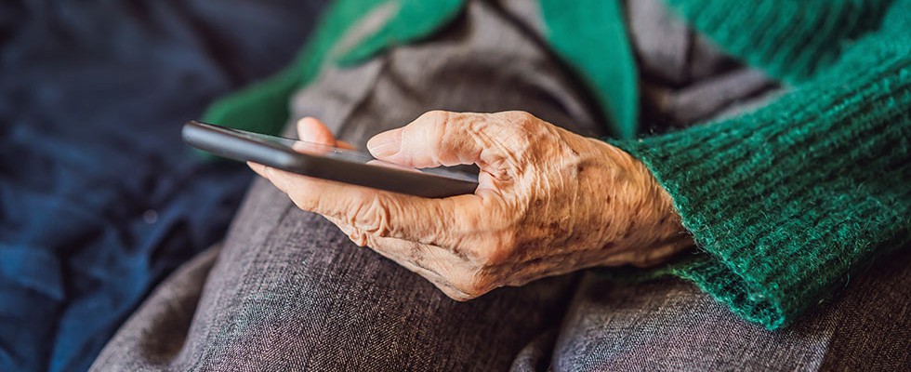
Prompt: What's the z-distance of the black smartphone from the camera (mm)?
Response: 356 millimeters

